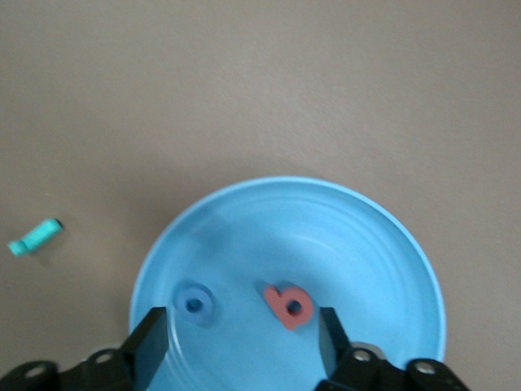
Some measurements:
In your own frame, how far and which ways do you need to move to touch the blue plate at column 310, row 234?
Right: 4.2 cm; up: 3.4 cm; forward: 5.2 cm

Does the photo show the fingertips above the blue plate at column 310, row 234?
No

